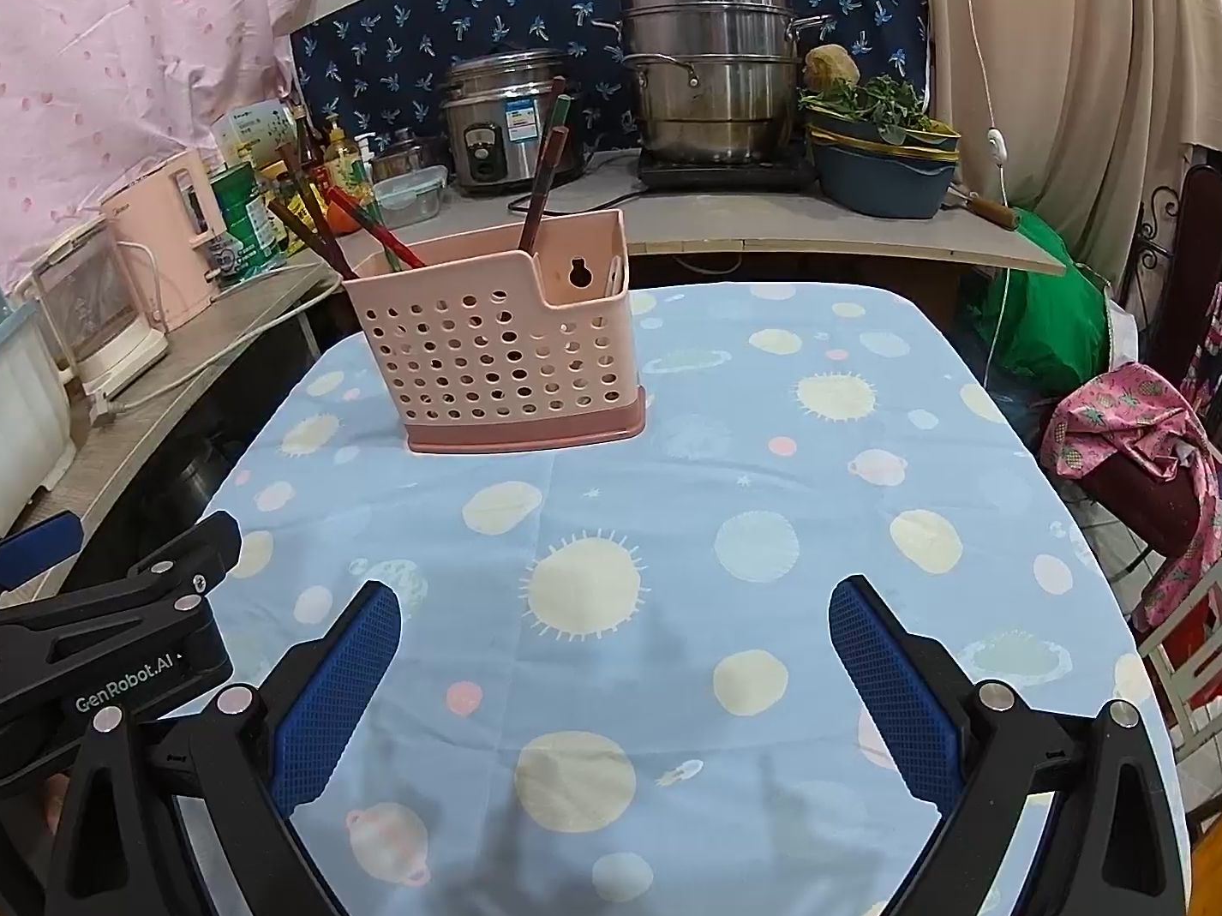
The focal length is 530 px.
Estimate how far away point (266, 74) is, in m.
0.814
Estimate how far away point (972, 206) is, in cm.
68.3
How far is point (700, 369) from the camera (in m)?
0.426
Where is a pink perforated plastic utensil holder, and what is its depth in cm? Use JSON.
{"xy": [500, 348], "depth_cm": 32.8}
